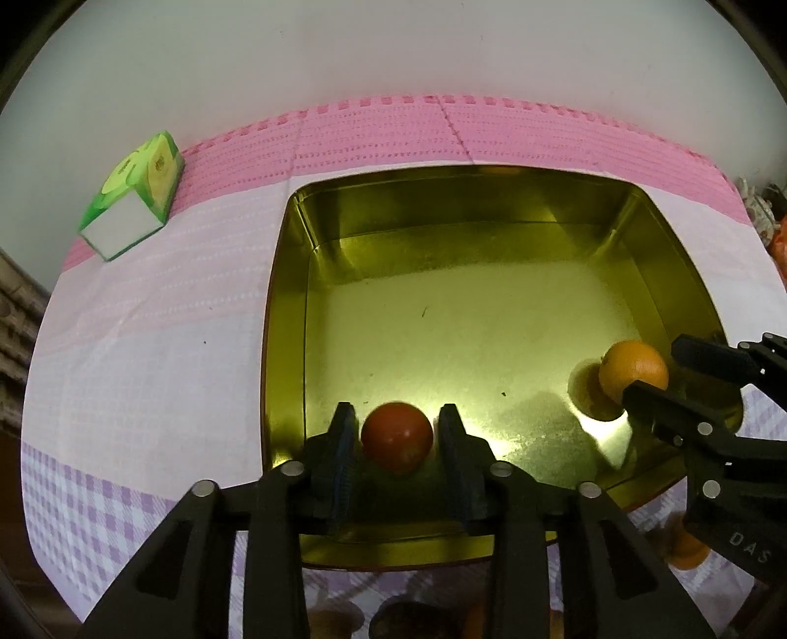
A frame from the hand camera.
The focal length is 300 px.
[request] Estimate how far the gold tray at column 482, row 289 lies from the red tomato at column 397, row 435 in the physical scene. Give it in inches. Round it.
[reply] Roughly 4 in.
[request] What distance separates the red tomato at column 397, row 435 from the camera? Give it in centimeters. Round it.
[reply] Roughly 12 cm.
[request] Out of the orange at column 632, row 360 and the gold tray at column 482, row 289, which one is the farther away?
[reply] The gold tray.
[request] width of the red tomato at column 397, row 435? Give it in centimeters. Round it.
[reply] Roughly 3 cm.
